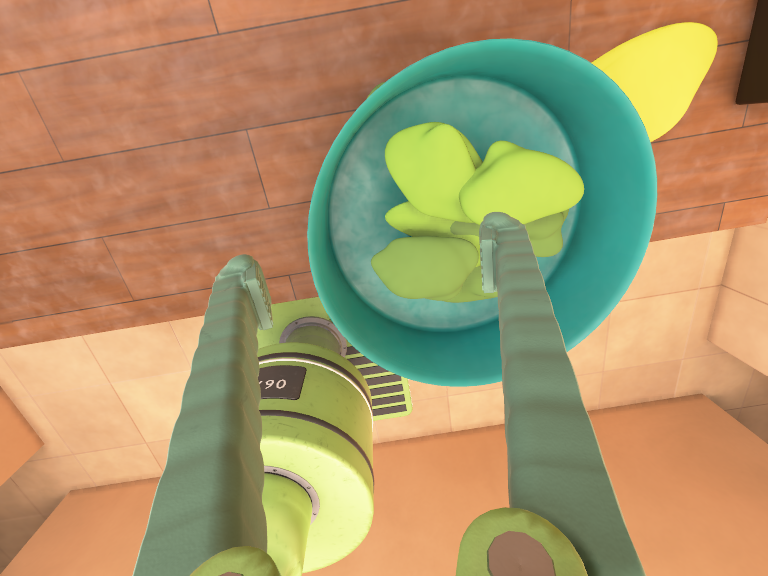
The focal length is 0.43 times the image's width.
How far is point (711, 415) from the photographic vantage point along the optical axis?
1732 mm

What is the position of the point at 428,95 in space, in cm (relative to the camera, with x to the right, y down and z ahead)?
(7.6, -32.7, 59.1)

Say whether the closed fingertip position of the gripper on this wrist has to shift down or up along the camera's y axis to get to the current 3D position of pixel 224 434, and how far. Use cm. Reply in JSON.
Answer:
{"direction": "down", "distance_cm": 5.5}

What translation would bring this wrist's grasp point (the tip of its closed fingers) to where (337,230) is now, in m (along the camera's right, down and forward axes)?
(-0.082, -0.094, 0.441)

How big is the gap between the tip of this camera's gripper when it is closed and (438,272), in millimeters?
344

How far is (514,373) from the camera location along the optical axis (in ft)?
0.308

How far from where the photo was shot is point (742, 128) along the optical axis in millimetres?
649

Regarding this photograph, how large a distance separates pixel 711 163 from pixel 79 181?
118.9 centimetres

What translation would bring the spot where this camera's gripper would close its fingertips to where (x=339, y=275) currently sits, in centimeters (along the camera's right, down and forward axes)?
(-7.9, -0.7, 44.5)

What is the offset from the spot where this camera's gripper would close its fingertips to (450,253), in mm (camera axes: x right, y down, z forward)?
(115, -38, 327)

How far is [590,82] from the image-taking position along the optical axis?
0.458 meters

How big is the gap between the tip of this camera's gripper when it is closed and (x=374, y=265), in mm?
334

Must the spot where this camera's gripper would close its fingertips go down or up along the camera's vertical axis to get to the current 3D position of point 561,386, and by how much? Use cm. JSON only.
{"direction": "down", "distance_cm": 4.2}

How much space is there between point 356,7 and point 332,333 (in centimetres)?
73.2

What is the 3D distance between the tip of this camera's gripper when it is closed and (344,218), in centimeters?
45.4

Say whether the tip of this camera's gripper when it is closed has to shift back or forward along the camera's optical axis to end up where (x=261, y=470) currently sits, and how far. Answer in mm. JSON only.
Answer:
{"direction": "back", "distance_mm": 130}

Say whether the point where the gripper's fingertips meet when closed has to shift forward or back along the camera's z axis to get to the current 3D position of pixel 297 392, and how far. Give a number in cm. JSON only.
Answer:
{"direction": "forward", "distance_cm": 36.5}

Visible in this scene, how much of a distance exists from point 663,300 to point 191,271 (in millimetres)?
1927

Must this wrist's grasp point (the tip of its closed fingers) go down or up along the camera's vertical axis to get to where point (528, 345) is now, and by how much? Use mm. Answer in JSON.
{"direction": "down", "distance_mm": 34}

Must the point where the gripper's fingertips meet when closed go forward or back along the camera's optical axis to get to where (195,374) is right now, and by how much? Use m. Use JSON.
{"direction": "back", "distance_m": 0.115}
